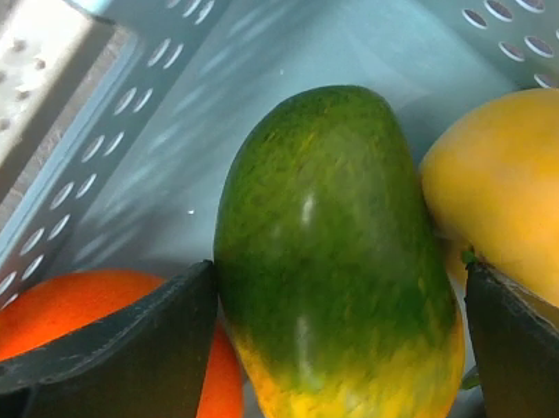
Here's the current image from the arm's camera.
1. How far off is the yellow fruit located at column 532, row 180 from the hand's fingertips? Measure in millimeters. Tell me briefly.
Roughly 56 millimetres.
2. In a straight line, how far is the green-yellow oval fruit located at column 341, row 309 from the fingertips? Measure in millimeters. Tell me briefly.
It measures 20 millimetres.
